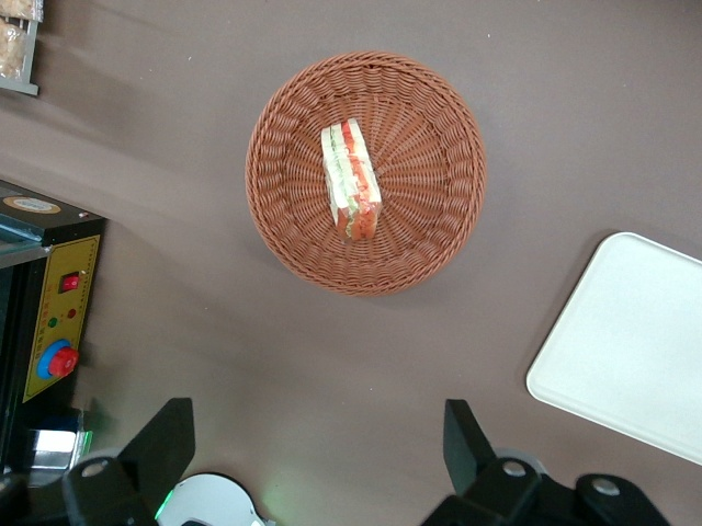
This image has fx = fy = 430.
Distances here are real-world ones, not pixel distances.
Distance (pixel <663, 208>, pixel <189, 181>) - 633 millimeters
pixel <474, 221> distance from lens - 520 millimeters
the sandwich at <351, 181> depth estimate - 460 millimeters
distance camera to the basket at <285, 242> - 553 millimeters
